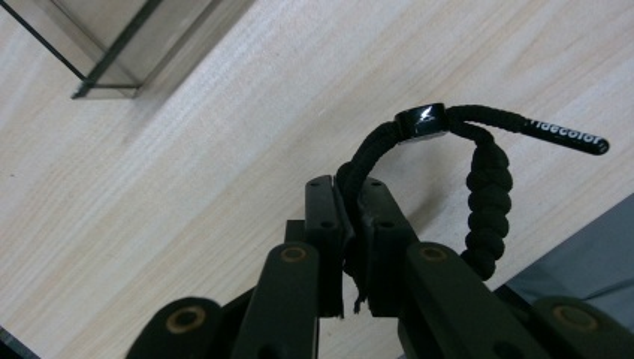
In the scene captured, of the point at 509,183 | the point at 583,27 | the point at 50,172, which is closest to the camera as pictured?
the point at 509,183

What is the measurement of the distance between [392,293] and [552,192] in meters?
0.091

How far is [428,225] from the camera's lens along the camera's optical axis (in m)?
0.132

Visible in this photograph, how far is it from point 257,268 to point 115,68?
9.2cm

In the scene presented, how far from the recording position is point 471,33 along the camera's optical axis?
11.5 cm

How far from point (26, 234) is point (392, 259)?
16.4 cm

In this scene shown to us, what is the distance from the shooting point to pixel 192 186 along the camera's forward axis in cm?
13.5

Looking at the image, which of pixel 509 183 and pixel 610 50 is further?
pixel 610 50

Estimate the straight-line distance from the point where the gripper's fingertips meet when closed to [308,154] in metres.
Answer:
0.026

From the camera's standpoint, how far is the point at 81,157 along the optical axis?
0.442 feet

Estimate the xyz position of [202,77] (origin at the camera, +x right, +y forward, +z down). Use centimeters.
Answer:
(-4.4, 12.4, -3.9)

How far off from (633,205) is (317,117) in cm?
15.9

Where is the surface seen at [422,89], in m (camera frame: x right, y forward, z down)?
(0.039, 0.120, -0.034)

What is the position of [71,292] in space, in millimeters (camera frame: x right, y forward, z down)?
(-115, 150, 53)

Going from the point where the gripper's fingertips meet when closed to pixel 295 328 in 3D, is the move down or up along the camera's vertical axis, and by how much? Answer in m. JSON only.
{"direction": "down", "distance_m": 0.016}

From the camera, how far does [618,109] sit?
0.385 ft

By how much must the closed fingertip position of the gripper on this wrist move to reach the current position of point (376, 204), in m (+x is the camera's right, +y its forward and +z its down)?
(0.006, -0.026, -0.001)

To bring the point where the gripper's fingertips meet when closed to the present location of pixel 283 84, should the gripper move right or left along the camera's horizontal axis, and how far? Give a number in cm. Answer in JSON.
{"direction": "left", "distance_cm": 2.2}

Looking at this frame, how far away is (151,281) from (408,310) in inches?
4.81

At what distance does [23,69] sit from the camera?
12.8cm

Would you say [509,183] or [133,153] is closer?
[509,183]

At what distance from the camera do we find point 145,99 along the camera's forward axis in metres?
0.127

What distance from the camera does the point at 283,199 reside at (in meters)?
0.133

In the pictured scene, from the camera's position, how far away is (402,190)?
0.129 metres

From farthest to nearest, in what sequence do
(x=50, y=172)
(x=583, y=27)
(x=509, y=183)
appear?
(x=50, y=172) → (x=583, y=27) → (x=509, y=183)

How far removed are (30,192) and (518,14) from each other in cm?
20.7
